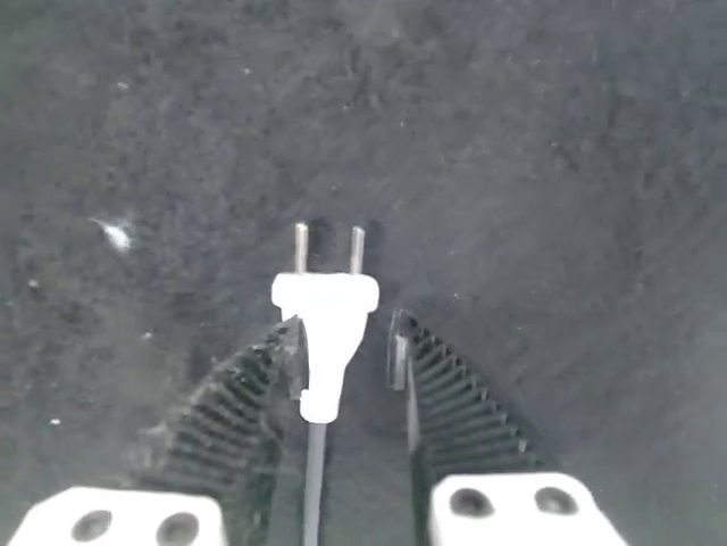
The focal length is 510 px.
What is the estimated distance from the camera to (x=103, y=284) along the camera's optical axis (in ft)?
0.394

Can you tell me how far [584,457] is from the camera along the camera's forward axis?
0.153m

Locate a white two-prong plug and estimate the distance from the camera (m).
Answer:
(325, 305), 0.115 m

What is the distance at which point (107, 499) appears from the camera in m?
0.073

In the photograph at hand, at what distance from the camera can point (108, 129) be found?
11.1 cm

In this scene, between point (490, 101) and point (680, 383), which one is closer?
point (490, 101)

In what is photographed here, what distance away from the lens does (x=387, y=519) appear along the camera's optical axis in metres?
0.150

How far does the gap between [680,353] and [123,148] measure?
15.4cm

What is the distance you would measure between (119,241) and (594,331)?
0.404 feet

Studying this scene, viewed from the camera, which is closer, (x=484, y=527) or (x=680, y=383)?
(x=484, y=527)

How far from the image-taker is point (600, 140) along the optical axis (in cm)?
12.5

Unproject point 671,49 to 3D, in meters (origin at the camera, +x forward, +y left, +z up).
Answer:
(0.121, -0.074, 0.050)

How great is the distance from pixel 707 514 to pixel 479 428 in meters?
0.129

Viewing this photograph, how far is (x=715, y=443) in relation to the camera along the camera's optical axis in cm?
15.8

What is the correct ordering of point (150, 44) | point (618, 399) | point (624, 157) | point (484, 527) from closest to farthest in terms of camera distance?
point (484, 527) < point (150, 44) < point (624, 157) < point (618, 399)

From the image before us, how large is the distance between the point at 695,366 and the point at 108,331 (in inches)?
6.25

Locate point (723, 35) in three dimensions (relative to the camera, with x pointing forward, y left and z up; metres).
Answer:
(0.121, -0.086, 0.054)

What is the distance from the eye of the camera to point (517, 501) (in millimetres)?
75
